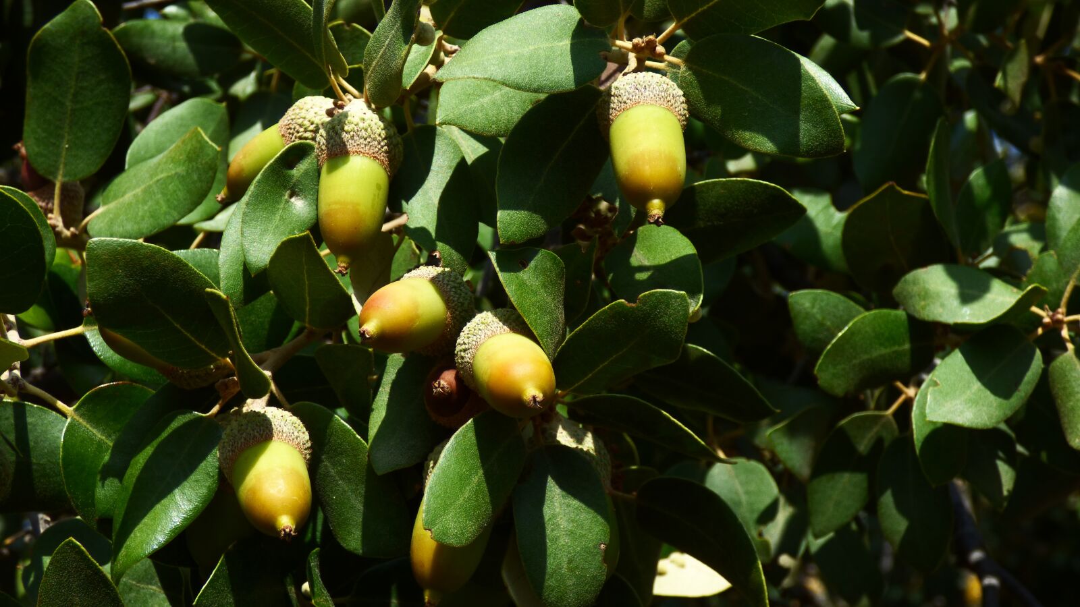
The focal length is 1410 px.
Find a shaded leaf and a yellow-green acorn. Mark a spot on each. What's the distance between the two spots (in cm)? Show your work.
Shaded leaf: at (165, 487), depth ≈ 24.4 cm
Yellow-green acorn: at (354, 179), depth ≈ 24.6 cm
Difference in the image plane ≈ 6.3 cm
Depth difference = 24.6 - 24.4 = 0.2 cm
Straight-line distance = √(difference in the image plane² + depth difference²) = √(6.3² + 0.2²) = 6.3 cm
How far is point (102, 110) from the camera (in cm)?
30.4
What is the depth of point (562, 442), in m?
0.255
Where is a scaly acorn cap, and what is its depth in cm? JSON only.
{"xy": [260, 433], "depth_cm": 24.7}
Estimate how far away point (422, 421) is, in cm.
25.2
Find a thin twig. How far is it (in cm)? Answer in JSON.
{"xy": [52, 336], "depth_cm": 27.3}
